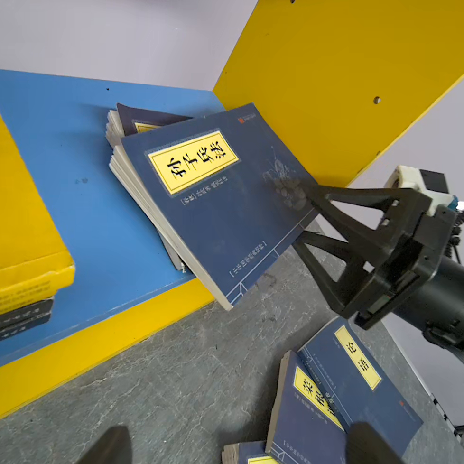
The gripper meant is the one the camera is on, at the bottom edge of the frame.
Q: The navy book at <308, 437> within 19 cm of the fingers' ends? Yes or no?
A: No
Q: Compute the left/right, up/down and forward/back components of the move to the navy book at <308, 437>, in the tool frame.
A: 8.9 cm to the right, 24.5 cm down and 18.2 cm forward
